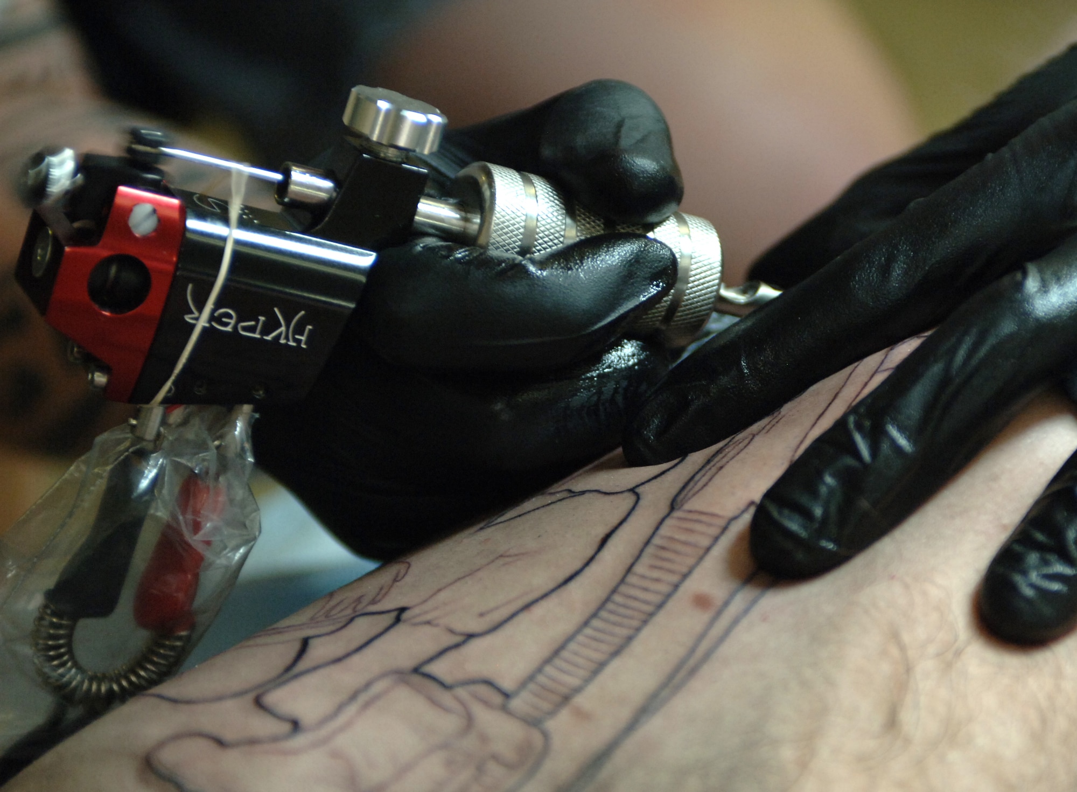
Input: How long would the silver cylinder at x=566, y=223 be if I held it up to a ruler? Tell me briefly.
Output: My estimate is 5.6 cm.
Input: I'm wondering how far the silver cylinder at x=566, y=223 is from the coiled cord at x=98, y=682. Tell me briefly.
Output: Just about 11.9 cm.
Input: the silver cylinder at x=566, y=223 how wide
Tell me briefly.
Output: About 2.3 cm, judging by the image.
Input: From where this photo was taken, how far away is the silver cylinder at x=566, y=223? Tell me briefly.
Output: The camera is 21.8 cm from the silver cylinder at x=566, y=223.
